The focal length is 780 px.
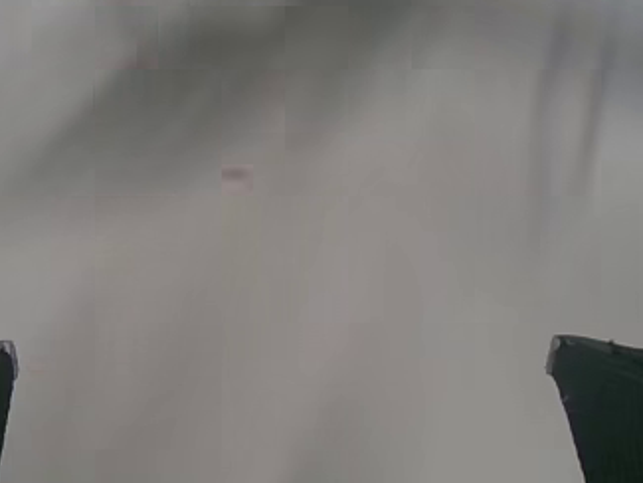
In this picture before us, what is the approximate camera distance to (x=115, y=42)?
0.873ft

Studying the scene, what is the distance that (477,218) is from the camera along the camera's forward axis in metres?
0.260

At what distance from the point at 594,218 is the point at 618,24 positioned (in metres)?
0.116

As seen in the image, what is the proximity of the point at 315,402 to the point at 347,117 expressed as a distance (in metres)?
0.112

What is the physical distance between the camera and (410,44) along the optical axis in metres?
0.308

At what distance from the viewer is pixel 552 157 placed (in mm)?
289

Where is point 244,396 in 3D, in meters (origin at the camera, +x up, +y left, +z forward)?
(-0.039, 0.020, 0.195)

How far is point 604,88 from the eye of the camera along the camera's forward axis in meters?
0.322

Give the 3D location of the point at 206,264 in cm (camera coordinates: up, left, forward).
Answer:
(-0.7, 3.2, 21.9)

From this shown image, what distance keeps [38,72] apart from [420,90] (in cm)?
13.4

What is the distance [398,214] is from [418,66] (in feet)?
0.252

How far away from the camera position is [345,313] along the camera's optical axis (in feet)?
0.722

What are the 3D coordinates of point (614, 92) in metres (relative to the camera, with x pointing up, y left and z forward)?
(0.057, -0.112, 0.322)

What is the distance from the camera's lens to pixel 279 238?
0.231 m

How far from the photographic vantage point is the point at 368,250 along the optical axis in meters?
0.238

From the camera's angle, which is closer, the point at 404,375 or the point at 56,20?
the point at 404,375

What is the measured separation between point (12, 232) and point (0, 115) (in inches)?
1.82

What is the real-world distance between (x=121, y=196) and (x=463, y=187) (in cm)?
11.3

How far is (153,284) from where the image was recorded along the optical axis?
210 mm

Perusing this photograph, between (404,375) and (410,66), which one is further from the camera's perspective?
(410,66)

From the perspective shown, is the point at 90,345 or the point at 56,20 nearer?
the point at 90,345
